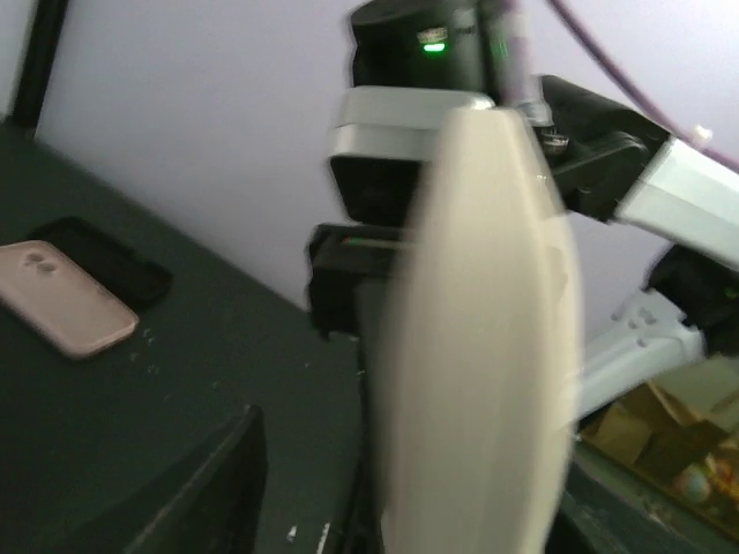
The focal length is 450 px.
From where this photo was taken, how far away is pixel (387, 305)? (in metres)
around 0.158 metres
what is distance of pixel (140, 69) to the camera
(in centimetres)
around 64.7 centimetres
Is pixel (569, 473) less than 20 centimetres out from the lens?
yes
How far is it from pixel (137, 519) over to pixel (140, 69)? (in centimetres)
around 74.3 centimetres
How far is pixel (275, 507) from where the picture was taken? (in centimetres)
around 41.3 centimetres
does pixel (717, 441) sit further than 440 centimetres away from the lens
no
